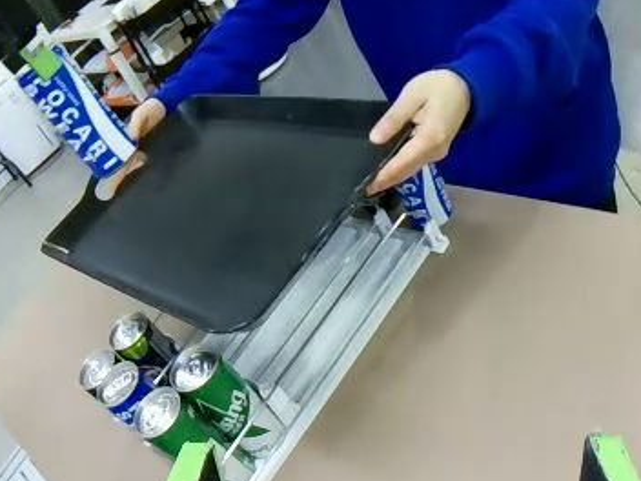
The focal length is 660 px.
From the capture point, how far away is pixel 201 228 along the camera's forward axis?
653 mm

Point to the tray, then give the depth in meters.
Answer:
(224,201), 0.670 meters

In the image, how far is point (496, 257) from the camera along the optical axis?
0.708 meters

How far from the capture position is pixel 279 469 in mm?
644

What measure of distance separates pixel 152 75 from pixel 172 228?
110.71 inches

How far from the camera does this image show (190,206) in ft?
2.267

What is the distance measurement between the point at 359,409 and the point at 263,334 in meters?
0.177

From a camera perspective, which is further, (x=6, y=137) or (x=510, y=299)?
(x=6, y=137)

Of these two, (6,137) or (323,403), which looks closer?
(323,403)

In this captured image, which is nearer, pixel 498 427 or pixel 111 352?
pixel 498 427

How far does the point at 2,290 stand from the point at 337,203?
10.390 feet

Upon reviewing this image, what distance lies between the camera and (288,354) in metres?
0.740

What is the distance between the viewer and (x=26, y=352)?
1.010 m

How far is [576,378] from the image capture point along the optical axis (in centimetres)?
56.5

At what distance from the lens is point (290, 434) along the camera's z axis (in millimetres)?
658

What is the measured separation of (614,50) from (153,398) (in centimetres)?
242.7

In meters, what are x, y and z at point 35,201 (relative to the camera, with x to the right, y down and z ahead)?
(-1.753, -0.237, 3.818)

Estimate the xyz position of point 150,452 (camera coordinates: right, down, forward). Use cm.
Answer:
(-20.5, 24.6, 73.9)
